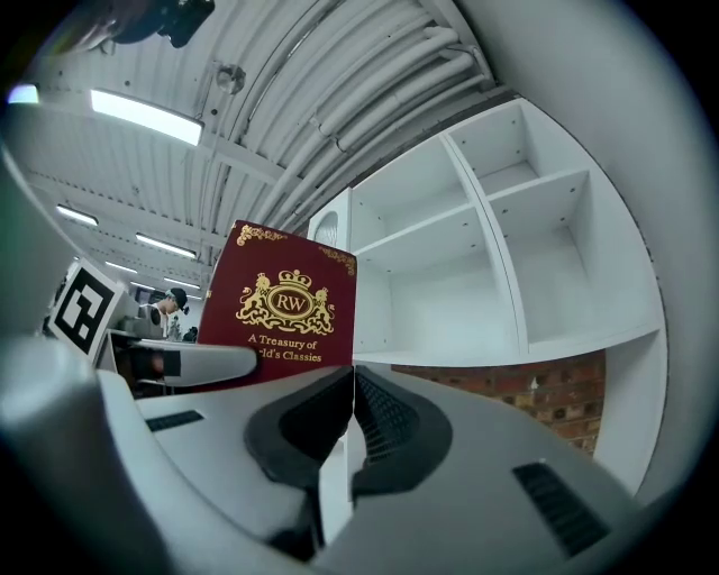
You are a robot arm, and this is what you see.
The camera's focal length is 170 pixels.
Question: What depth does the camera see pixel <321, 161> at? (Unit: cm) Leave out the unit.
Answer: 110.0

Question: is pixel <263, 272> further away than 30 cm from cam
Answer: No.

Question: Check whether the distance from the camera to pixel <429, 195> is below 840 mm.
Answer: Yes.

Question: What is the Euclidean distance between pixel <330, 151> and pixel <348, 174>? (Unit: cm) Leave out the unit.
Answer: 28.3

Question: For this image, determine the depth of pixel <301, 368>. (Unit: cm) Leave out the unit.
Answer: 15.0

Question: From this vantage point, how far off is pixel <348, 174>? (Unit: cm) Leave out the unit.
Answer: 128.3

